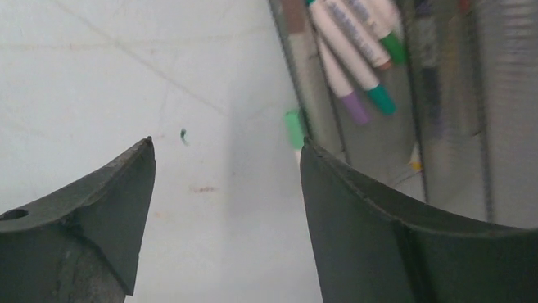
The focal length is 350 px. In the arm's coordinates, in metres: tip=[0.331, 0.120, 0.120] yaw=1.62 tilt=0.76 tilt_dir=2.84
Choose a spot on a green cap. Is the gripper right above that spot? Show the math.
Green cap: at (293, 119)
Spot straight below the gripper: (179, 102)
Offset right in the picture ≈ 0.086 m
Offset up in the picture ≈ -0.017 m
Picture right, in the arm's axes = (cos(yaw), sin(yaw)) = (cos(1.62), sin(1.62)) = (-0.049, 0.999)
Picture up, in the arm's axes = (-sin(yaw), cos(yaw)) = (-0.999, -0.049)
Move = offset right * picture right + offset up * picture up = 0.086 * (-0.049, 0.999) + (-0.017) * (-0.999, -0.049) = (0.013, 0.087) m
Target = tip + move = (0.331, 0.120) + (0.013, 0.087) = (0.344, 0.207) m
Distance to move = sqrt(0.013^2 + 0.087^2) = 0.088 m
Lined up (within 0.02 m)? 0.088 >= 0.02, so no
